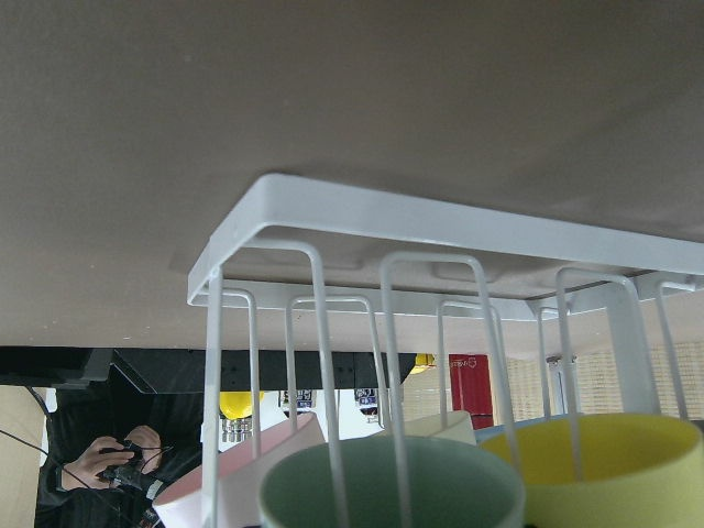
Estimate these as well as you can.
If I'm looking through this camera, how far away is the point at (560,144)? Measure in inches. Approximately 5.0 inches.
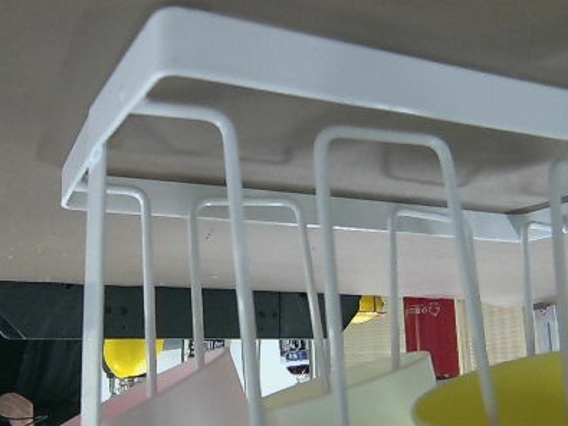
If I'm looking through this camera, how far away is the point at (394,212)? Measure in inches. Approximately 11.0 inches.
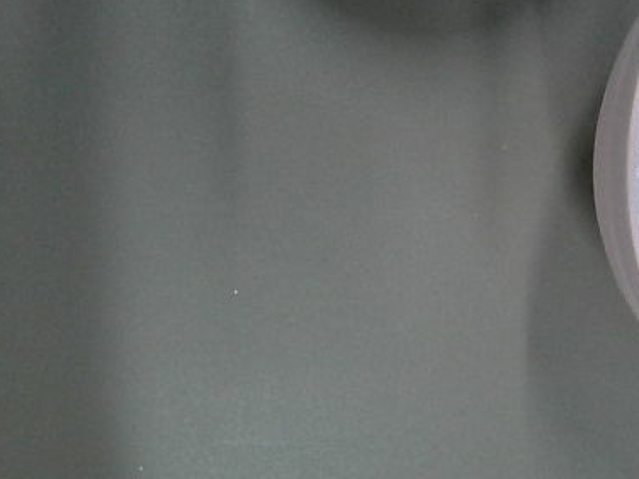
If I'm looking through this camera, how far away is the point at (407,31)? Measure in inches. Approximately 11.6 inches.
